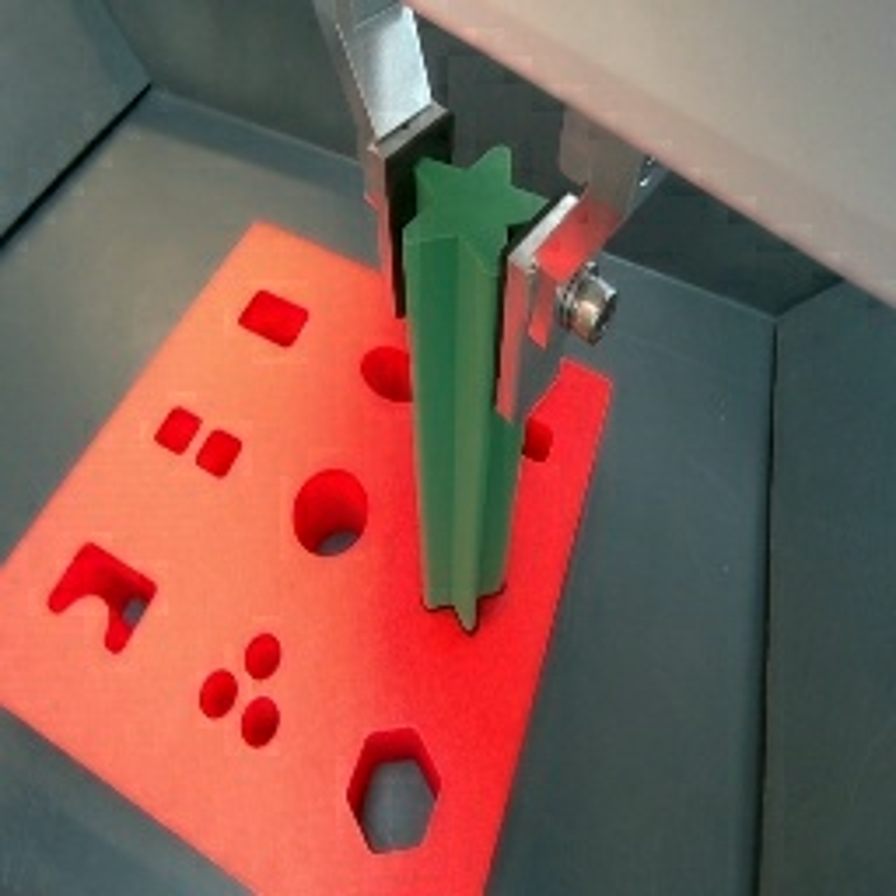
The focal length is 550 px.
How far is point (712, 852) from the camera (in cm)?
24.9
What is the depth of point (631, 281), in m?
0.401
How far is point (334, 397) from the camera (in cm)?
28.6
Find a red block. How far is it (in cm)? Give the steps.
Position in the image: (218, 614)
Edges: (75, 471), (532, 683)
Size in the image = sqrt((532 - 75)**2 + (683 - 471)**2) = 504 px
Physical size ~ 22.7 cm
Distance = focal length * physical size / size in the image = 550 * 22.7 / 504 = 24.8 cm
